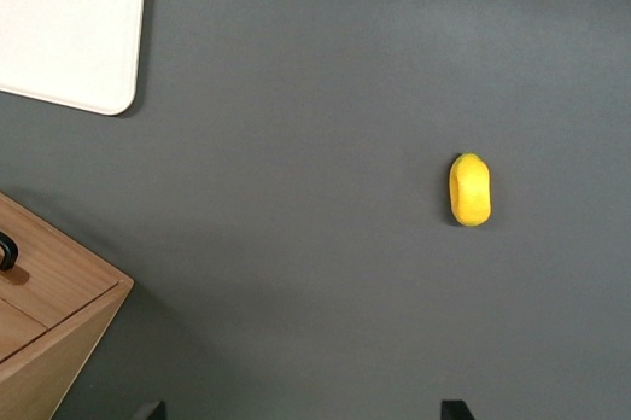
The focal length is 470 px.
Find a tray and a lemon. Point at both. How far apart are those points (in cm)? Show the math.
Tray: pixel (45, 28), depth: about 53.5 cm
Lemon: pixel (469, 188), depth: about 52.2 cm
Gap across the image: about 52.3 cm
Depth gap = 53.5 - 52.2 = 1.3 cm
Distance = sqrt(gap across the image^2 + depth gap^2) = sqrt(52.3^2 + 1.3^2) = 52.3 cm
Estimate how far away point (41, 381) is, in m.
0.51
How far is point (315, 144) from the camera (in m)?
0.56
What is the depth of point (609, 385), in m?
0.64
